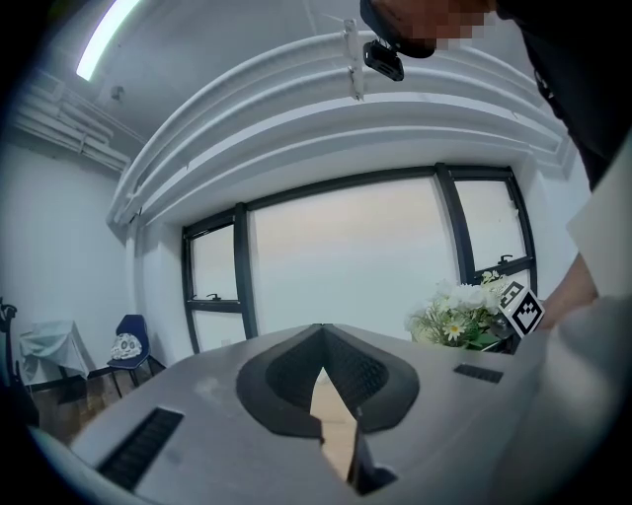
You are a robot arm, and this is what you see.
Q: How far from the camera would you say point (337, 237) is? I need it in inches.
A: ~40.4 in
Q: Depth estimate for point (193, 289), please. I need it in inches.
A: ~51.6 in
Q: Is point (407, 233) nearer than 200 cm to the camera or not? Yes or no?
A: yes
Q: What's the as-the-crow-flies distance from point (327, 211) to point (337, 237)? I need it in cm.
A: ~20.4 cm
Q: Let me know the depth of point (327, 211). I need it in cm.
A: ~105.7 cm
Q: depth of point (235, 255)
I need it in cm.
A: ~114.4 cm
